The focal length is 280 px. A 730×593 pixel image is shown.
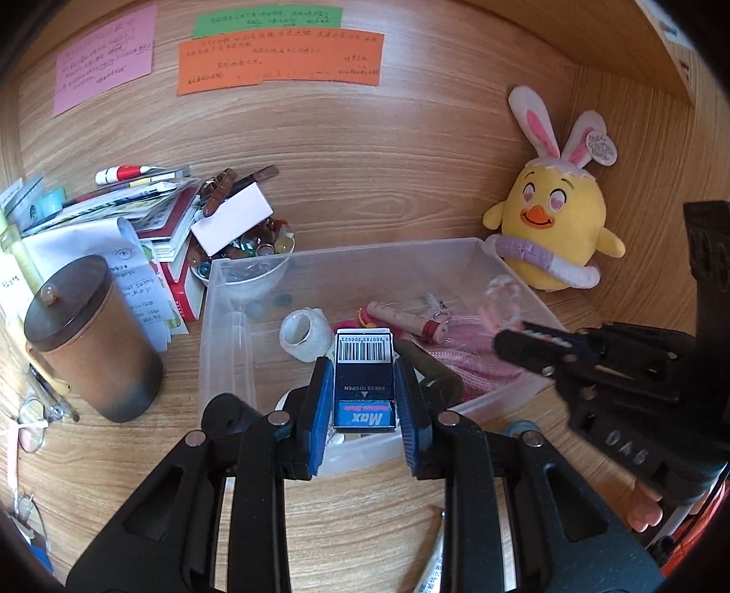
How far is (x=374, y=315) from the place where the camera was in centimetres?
25.7

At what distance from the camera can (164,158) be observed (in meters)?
0.213

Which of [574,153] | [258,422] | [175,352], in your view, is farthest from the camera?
[574,153]

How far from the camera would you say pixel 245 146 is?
24.2cm

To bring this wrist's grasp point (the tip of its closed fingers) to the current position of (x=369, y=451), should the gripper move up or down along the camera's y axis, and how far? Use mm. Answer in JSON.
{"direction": "down", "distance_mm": 55}

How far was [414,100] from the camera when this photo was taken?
256mm

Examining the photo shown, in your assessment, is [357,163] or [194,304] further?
[357,163]

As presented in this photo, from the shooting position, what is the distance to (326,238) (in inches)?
13.54

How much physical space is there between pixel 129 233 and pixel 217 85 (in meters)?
0.169

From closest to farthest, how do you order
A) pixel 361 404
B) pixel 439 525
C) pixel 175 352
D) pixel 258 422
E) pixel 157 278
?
pixel 258 422 < pixel 361 404 < pixel 439 525 < pixel 157 278 < pixel 175 352

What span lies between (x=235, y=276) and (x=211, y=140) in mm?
151

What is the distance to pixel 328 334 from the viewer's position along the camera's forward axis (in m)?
0.221

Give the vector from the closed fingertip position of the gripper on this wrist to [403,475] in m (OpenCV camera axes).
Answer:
(0.028, 0.092, 0.035)

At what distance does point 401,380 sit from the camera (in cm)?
10.1

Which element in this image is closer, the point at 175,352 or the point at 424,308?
the point at 175,352

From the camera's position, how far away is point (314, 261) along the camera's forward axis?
0.231 meters

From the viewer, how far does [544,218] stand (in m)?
0.277

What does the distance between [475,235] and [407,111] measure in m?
0.228

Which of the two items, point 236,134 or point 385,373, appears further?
point 236,134

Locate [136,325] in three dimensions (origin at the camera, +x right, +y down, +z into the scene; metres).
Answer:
(-0.182, 0.024, 0.168)

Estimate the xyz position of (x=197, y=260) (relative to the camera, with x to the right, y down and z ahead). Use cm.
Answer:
(-15.7, -3.2, 22.8)

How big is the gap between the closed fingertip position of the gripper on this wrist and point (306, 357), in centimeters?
9.4

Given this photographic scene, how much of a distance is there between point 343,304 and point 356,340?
14.6 centimetres

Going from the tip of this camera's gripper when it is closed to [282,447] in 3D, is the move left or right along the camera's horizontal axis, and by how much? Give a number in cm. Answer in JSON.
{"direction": "left", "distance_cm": 2.4}

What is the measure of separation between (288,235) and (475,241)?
19.0 cm

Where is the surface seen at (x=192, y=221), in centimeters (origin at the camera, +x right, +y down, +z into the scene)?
(-15.3, -6.5, 20.9)

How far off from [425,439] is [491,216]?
14.98 inches
